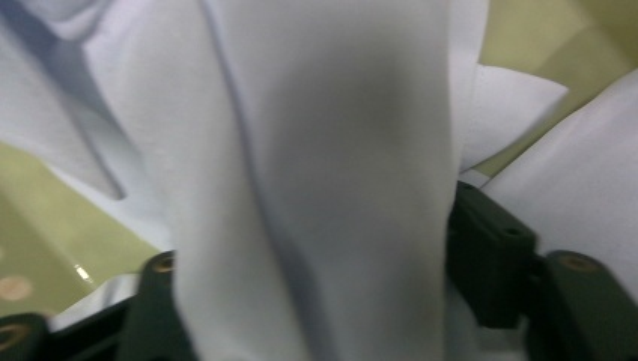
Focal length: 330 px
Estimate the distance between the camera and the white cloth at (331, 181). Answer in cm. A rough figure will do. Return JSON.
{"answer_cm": 8}
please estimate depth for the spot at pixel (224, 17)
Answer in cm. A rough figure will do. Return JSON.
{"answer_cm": 8}
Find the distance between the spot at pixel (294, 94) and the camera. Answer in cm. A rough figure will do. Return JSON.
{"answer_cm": 8}
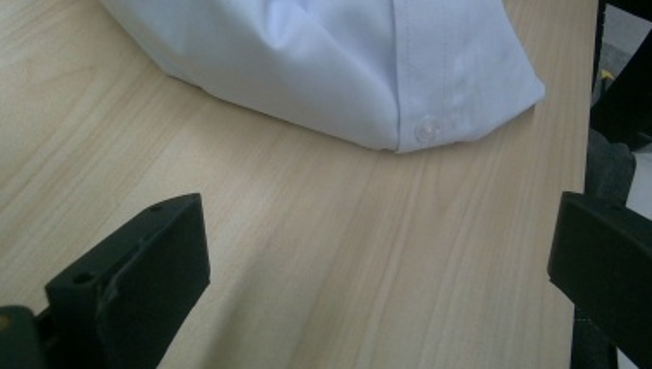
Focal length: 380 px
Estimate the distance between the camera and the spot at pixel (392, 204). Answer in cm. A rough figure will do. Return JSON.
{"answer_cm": 17}
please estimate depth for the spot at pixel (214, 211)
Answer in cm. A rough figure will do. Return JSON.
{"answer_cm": 15}
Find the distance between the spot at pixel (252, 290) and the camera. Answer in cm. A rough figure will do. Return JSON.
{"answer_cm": 14}
